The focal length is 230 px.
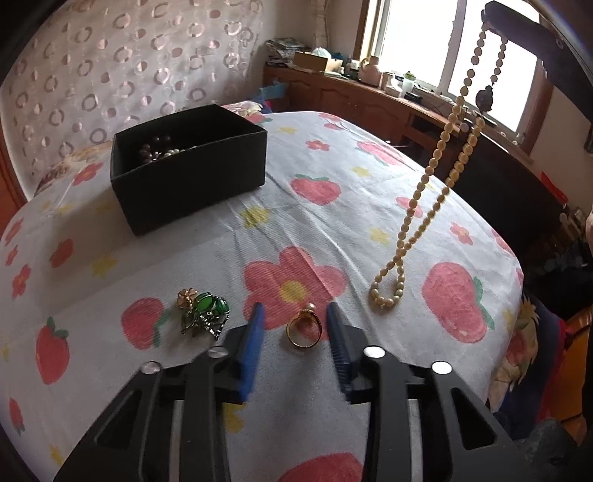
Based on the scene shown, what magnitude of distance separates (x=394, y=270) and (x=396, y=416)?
0.130 meters

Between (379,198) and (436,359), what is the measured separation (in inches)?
6.39

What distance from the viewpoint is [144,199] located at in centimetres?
13.5

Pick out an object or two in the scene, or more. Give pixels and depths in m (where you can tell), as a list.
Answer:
- wooden cabinet (371, 100): 1.100 m
- black box (191, 167): 0.144 m
- green brooch (205, 313): 0.116 m
- gold ring (303, 327)
- necklace (417, 194)

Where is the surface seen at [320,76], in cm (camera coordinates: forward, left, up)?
(127.1, -17.3, 125.1)

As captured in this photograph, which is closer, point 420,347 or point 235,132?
point 420,347

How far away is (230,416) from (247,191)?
0.175 metres

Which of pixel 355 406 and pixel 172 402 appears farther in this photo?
pixel 355 406

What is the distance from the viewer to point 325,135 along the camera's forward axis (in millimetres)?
315

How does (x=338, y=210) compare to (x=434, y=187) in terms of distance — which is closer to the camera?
(x=338, y=210)

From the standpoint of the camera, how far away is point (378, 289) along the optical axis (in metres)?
0.149

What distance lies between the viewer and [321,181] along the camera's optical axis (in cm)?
22.5

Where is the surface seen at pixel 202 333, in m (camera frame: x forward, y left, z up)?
(0.116, 0.053, -0.046)

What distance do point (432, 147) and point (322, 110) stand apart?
85.0 centimetres

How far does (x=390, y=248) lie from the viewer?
0.176 meters

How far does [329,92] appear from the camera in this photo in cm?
129.9

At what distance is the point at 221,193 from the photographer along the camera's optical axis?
18.0 cm

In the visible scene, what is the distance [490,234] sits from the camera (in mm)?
219
